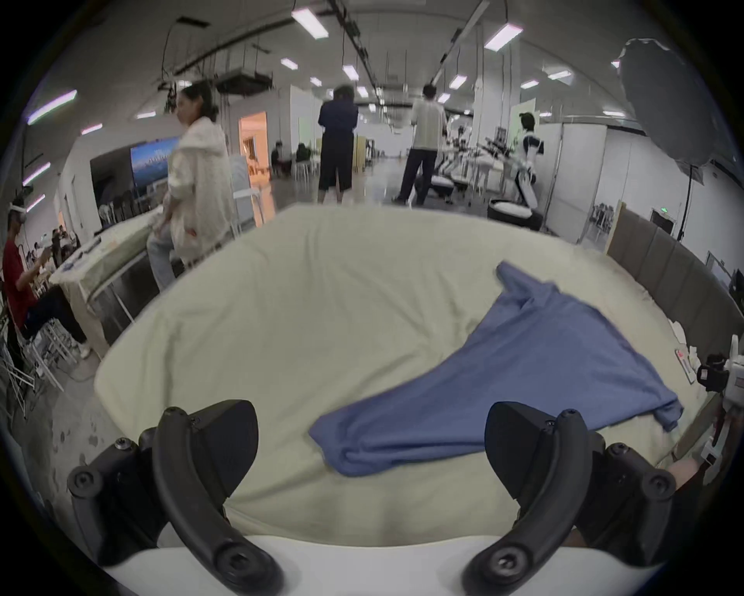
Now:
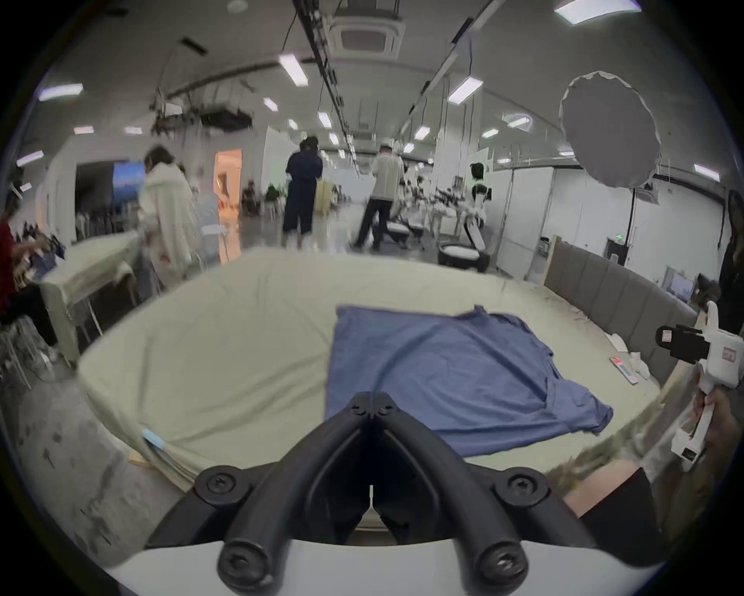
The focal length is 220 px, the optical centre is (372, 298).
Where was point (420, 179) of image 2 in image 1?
[461, 130]
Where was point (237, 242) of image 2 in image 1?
[271, 203]
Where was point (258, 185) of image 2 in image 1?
[287, 146]
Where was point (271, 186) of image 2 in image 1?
[301, 145]
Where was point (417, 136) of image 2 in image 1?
[453, 86]
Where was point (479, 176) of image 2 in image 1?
[529, 127]
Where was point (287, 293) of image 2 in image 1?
[345, 257]
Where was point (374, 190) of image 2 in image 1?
[415, 140]
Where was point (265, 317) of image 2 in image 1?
[322, 292]
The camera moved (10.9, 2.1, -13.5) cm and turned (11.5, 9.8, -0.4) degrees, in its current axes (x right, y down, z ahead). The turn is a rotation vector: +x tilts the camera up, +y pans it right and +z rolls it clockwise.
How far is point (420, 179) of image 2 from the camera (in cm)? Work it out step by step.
Same point in image 1: (461, 130)
Lens distortion: too large to triangulate
Depth by eye ≈ 485.4 cm
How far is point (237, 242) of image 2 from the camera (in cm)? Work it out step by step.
Same point in image 1: (271, 203)
Lens distortion: too large to triangulate
Depth by eye ≈ 314.9 cm
